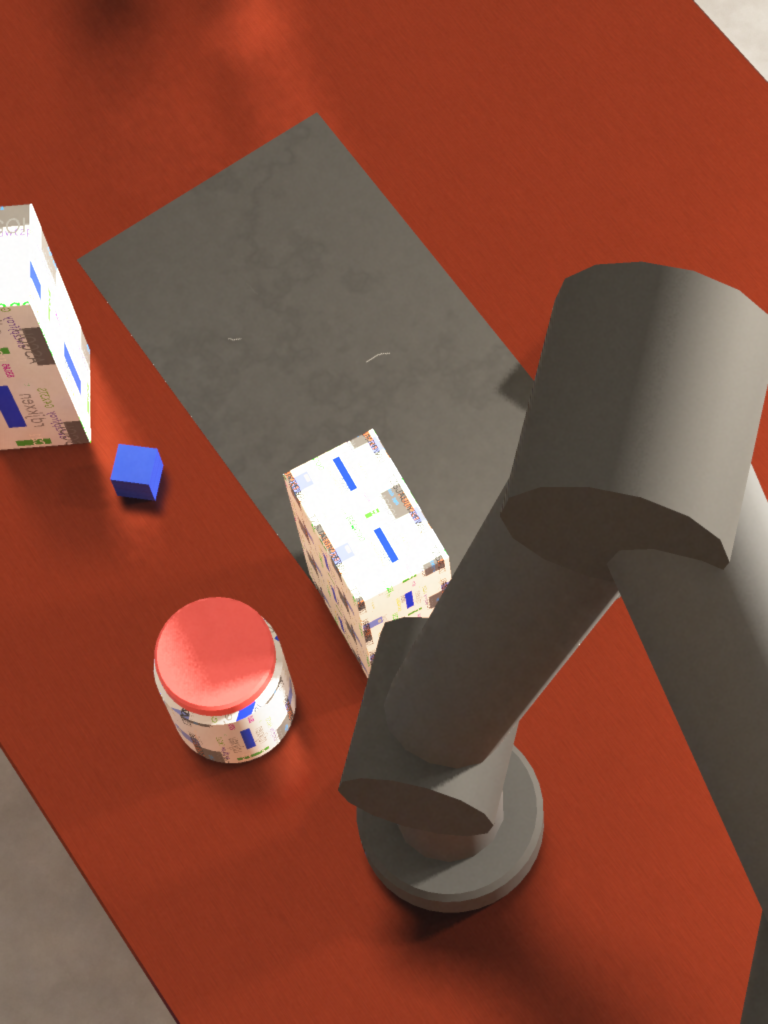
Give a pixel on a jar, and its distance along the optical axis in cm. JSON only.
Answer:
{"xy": [224, 680], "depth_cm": 150.0}

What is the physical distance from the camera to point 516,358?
169.2cm

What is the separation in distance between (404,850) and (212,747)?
0.467 ft

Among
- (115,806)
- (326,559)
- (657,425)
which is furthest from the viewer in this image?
(115,806)

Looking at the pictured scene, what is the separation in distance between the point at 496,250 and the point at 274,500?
0.812 feet

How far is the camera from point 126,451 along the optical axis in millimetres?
1655

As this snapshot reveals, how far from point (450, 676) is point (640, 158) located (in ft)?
2.178

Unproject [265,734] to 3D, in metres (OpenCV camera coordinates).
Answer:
(-0.076, 0.144, 1.555)

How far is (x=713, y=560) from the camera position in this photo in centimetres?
93.3

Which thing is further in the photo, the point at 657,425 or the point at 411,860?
the point at 411,860

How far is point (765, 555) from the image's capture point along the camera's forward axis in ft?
3.108

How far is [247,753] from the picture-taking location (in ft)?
5.145

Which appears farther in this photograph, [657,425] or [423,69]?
[423,69]

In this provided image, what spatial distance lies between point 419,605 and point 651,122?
1.530 feet

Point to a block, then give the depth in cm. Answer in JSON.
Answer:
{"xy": [136, 472], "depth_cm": 164.8}

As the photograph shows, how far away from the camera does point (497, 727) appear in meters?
1.257

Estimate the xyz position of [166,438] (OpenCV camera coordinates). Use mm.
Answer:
(-152, -51, 1687)

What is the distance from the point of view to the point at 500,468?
5.442 ft

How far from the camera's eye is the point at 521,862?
151.3 centimetres
